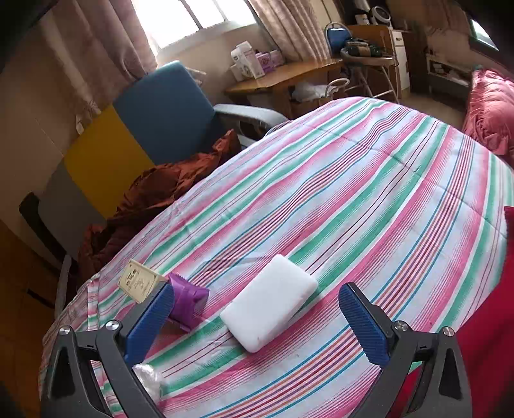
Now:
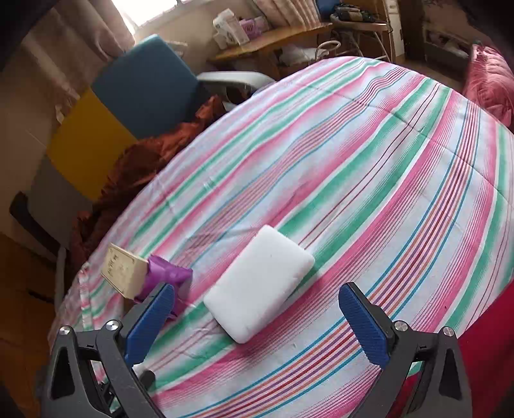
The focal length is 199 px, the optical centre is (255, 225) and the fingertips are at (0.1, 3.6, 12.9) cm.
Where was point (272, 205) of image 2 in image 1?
[284, 237]
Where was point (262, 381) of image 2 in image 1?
[267, 387]
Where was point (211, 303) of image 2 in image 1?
[227, 317]
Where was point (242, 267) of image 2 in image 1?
[255, 288]
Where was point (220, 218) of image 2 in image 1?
[236, 246]
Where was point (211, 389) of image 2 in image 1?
[219, 395]
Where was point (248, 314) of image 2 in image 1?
[259, 327]
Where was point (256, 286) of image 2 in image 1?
[268, 303]
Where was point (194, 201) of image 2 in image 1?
[213, 229]
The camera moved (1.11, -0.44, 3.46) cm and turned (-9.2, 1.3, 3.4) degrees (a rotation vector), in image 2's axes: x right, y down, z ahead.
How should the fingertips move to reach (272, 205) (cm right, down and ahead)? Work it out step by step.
Match in image 1: (284, 237)
Lens distortion: small
Without the rotation = (284, 237) rotated by (9.2, -1.3, -3.4) degrees = (279, 203)
Shift in x = 279 - 272 = 7 px, too small to triangulate
Estimated depth: about 21.3 cm
Right of the camera = (x - centre x) * depth / focal length = (272 - 255) * 21.3 / 199 = 1.8 cm
Down from the camera = (y - centre y) * depth / focal length = (205 - 225) * 21.3 / 199 = -2.1 cm
From the fingertips = (right, down, depth) - fingertips = (1.8, -2.1, 21.3) - (0.1, 3.6, 12.9) = (1.7, -5.7, 8.4) cm
Would the fingertips close on that exact spot? no
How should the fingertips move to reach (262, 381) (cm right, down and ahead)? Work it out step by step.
Match in image 1: (267, 387)
Lens distortion: too large to triangulate
Estimated depth: about 13.3 cm
Right of the camera: about 0.6 cm
Down from the camera: about 13.5 cm
From the fingertips = (right, down, depth) - fingertips = (0.6, 13.5, 13.3) - (0.1, 3.6, 12.9) = (0.5, 9.9, 0.4) cm
Would the fingertips close on that exact spot? no
